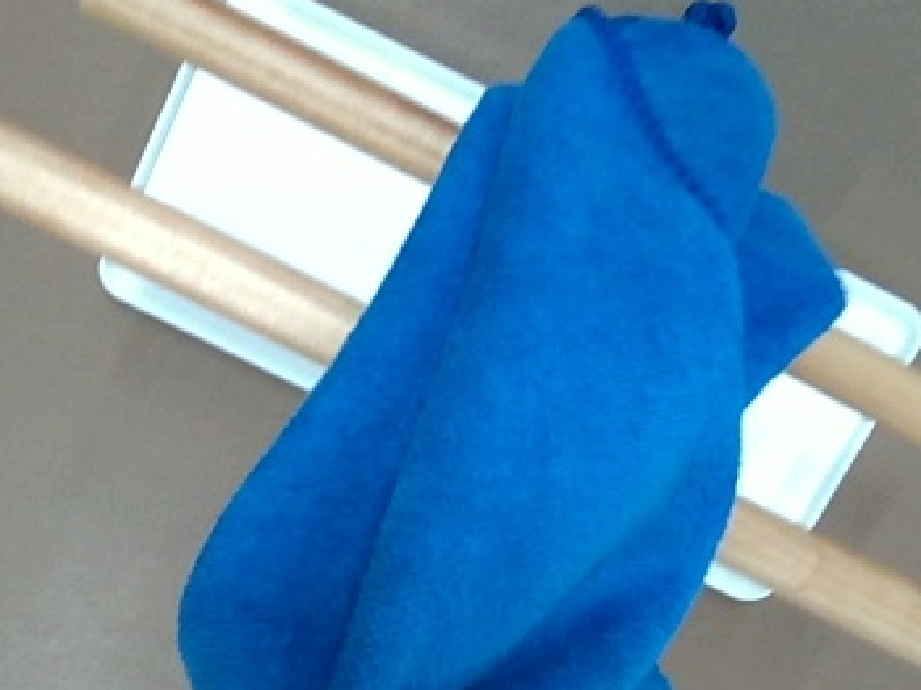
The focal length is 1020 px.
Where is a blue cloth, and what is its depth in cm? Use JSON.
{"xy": [439, 596], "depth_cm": 14.7}
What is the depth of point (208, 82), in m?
0.31
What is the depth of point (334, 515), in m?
0.16
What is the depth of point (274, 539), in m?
0.16
